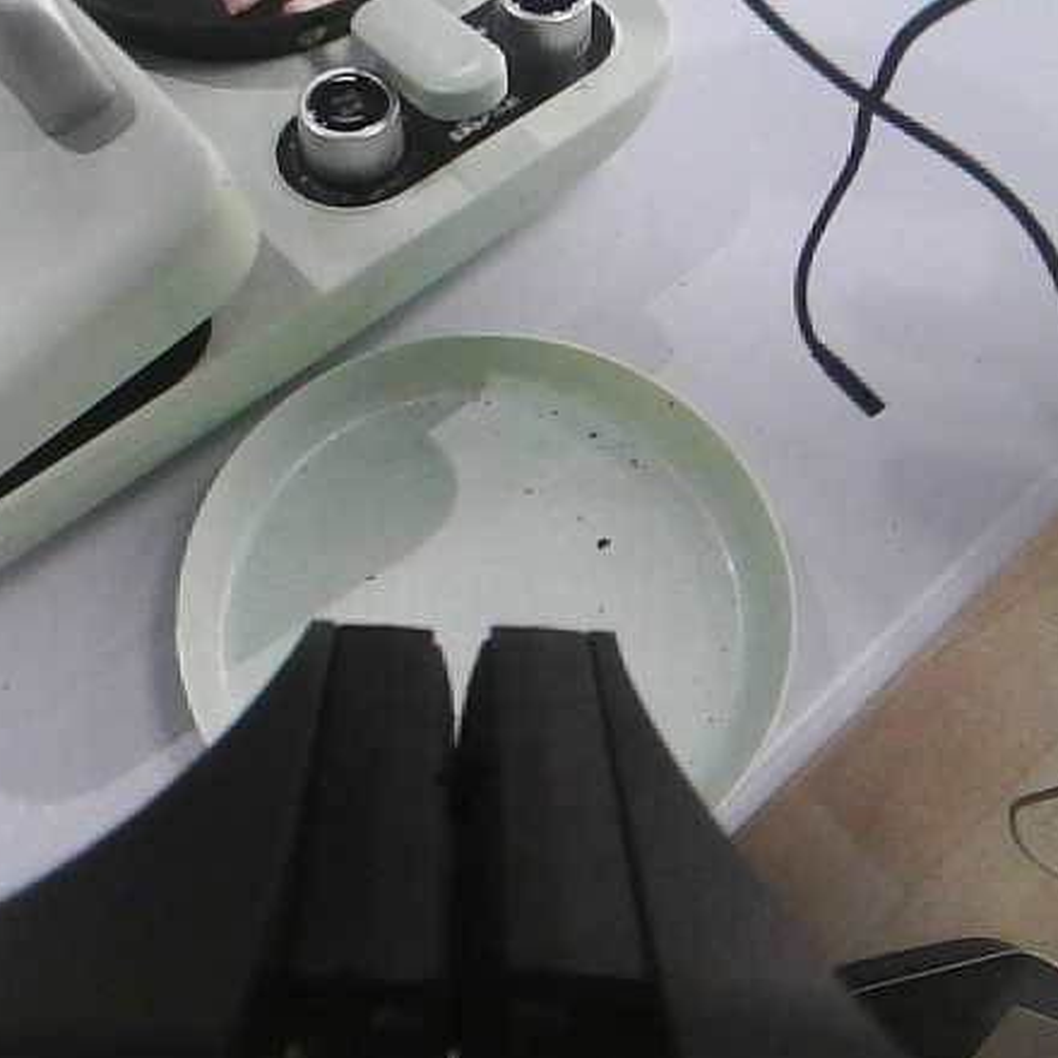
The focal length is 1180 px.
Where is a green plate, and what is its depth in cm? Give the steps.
Location: (458, 486)
Opposite edges: (198, 517), (789, 592)
Span in the image = √((789 - 198)² + (592 - 517)²) = 596 px
Real span ≈ 18.5 cm
Distance from the camera = focal length × real span / span in the image = 1180 × 18.5 / 596 = 36.6 cm
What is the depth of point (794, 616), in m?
0.353
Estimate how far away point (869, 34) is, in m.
0.503
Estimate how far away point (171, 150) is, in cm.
31.5
